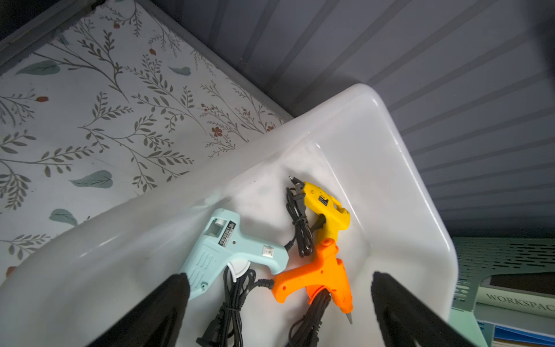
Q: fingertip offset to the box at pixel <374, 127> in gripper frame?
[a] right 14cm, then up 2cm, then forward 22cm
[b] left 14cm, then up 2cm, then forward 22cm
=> a
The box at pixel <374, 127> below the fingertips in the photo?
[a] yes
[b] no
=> b
